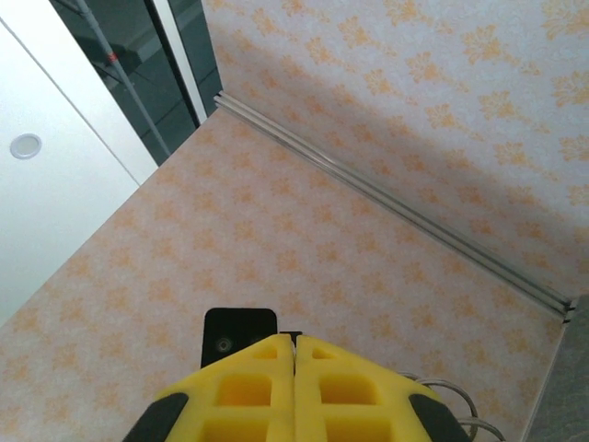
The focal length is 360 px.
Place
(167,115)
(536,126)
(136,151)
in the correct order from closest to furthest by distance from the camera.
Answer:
(536,126) < (136,151) < (167,115)

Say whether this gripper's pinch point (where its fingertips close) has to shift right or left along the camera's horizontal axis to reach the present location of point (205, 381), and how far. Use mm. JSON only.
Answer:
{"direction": "left", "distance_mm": 18}

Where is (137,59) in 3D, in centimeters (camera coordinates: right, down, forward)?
(-109.8, -108.4, 244.0)

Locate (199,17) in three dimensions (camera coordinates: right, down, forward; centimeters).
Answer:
(-72.8, -147.1, 262.6)

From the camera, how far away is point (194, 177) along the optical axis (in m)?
0.89

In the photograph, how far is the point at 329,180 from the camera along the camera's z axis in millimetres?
889

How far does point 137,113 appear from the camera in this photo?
8.263 feet

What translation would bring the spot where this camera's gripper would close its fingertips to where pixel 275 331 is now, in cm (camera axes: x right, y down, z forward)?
(-1.3, 2.7, 10.5)

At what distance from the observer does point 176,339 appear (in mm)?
739

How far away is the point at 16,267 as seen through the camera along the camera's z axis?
77.92 inches

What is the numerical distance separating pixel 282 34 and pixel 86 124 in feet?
5.62

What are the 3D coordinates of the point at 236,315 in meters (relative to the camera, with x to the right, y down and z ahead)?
(-0.035, 0.054, 0.200)

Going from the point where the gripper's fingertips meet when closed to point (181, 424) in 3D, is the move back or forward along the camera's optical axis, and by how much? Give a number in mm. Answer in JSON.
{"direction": "back", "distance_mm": 38}

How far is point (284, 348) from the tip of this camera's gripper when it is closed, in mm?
13

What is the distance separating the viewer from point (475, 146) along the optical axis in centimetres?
59.8

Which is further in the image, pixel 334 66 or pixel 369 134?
pixel 369 134

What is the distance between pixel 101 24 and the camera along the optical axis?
2102 mm

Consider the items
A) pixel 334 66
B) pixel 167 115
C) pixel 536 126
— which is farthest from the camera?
pixel 167 115

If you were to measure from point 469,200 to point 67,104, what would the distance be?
6.310 feet

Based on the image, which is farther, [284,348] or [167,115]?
[167,115]

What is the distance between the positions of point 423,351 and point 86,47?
2.34 m

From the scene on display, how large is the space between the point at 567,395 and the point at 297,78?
2.413 feet

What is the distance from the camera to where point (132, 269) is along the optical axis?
0.80 meters

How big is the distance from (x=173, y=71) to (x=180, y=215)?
6.067 feet

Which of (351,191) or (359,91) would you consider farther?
(351,191)

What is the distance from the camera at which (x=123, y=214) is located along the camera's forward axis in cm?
84.9

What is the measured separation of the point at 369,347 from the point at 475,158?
420 mm
